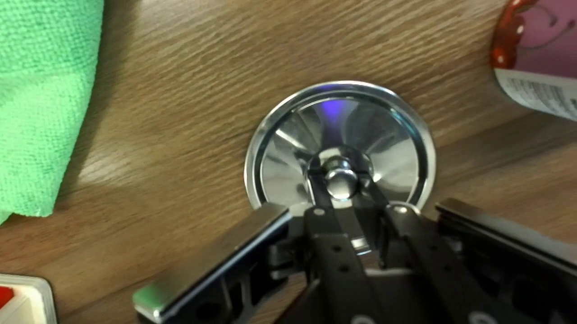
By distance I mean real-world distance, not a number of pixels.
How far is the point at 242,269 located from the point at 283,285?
3.2 centimetres

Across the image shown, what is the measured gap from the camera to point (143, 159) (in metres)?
0.179

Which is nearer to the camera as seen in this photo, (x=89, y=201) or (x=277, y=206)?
(x=277, y=206)

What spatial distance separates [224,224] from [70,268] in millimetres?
105

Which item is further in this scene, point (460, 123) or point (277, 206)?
point (460, 123)

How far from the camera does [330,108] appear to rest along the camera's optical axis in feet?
0.527

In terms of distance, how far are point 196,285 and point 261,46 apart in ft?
0.371

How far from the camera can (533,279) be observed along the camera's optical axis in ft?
0.313

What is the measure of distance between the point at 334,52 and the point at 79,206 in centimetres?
16.4

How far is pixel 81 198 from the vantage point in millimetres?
187

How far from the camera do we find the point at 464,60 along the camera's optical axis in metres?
0.156

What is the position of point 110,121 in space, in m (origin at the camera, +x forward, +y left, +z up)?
(0.171, 0.092, 0.021)

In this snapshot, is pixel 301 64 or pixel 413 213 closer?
pixel 413 213

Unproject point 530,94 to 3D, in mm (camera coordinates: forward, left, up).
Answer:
(140, -102, 29)

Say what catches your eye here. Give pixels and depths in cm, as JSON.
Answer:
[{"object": "silver lid", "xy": [341, 128], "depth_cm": 16.4}]

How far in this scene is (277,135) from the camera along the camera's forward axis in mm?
167

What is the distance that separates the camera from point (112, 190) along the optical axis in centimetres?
18.6

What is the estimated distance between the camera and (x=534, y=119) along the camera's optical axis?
165 mm
